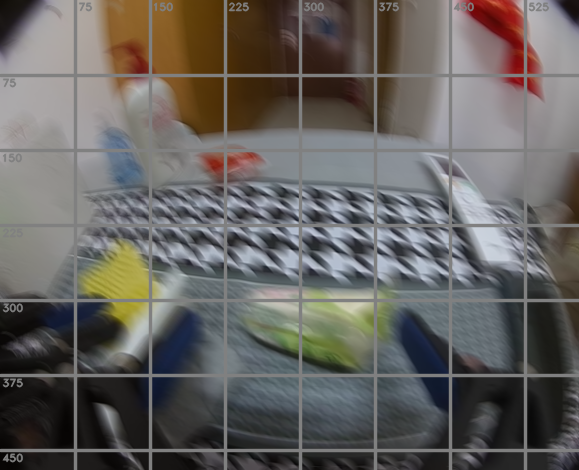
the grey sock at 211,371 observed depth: 115mm.
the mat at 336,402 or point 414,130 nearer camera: The mat at 336,402.
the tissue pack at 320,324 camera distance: 116mm.
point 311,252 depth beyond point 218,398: 86mm.
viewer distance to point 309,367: 128mm.
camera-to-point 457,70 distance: 690mm.
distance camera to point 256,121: 2322mm.
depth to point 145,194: 281mm.
